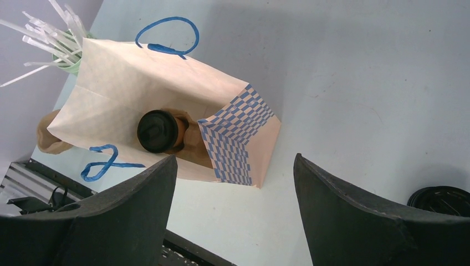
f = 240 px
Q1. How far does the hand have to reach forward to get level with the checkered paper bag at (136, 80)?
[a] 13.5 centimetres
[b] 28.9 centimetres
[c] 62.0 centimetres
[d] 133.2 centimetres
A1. b

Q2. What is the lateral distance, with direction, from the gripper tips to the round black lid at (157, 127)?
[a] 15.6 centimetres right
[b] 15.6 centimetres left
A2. b

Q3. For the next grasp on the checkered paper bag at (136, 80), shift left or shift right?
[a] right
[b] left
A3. b

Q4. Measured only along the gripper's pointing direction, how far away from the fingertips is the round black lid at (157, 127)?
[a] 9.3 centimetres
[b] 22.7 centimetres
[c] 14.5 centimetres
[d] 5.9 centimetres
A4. b

